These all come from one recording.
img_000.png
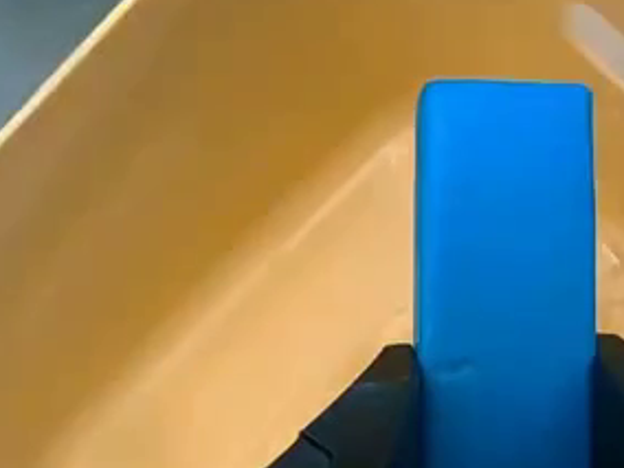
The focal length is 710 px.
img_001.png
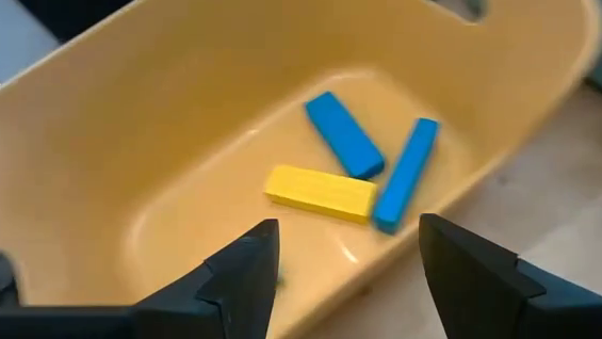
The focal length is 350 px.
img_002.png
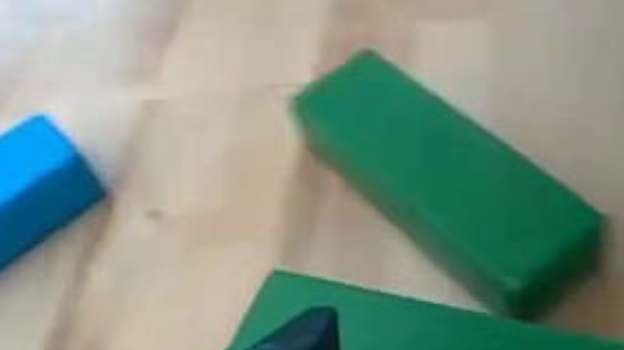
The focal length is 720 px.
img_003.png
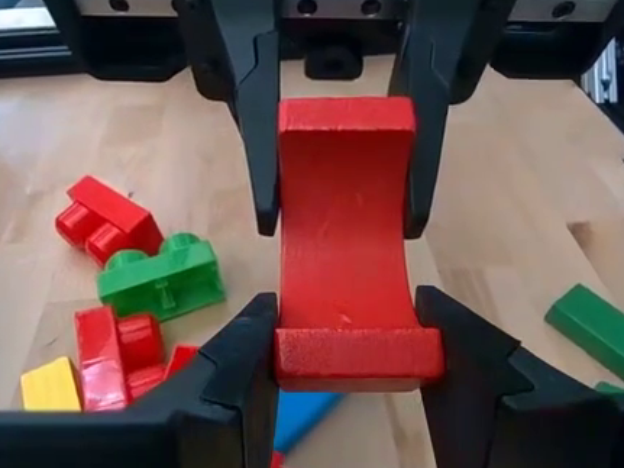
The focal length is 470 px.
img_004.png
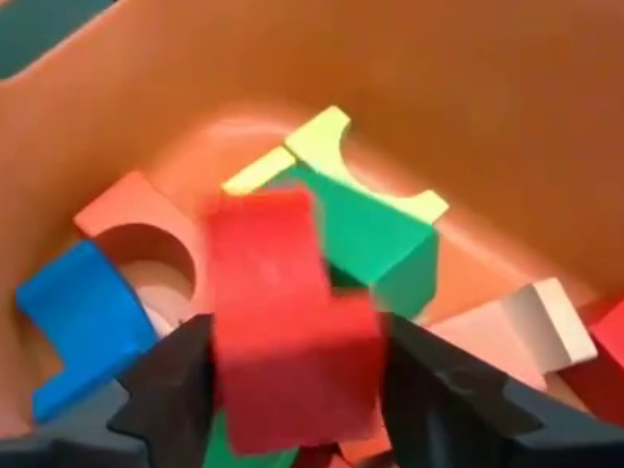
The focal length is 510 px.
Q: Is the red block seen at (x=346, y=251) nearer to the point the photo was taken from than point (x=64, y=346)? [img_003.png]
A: Yes
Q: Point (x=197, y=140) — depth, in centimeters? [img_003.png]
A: The distance from the camera to point (x=197, y=140) is 37.7 centimetres.
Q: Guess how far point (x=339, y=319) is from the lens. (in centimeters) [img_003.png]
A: Relative to the camera, point (x=339, y=319) sits at a depth of 9.3 centimetres.
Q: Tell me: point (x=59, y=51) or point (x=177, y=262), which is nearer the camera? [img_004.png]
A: When point (x=59, y=51) and point (x=177, y=262) are compared by distance to the camera, the closer is point (x=59, y=51).
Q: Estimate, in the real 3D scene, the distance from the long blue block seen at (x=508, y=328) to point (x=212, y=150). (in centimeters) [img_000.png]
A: The distance separating the long blue block seen at (x=508, y=328) and point (x=212, y=150) is roughly 13.7 centimetres.
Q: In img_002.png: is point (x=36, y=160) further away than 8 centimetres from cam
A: Yes
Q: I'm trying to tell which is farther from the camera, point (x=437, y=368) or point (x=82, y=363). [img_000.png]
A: Of point (x=437, y=368) and point (x=82, y=363), the one with the larger depth is point (x=82, y=363).
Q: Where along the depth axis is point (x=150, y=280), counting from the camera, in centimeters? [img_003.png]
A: Seen from the camera, point (x=150, y=280) lies at a depth of 24.2 centimetres.
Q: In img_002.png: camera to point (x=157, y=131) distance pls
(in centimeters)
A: The distance from the camera to point (x=157, y=131) is 19.6 centimetres.
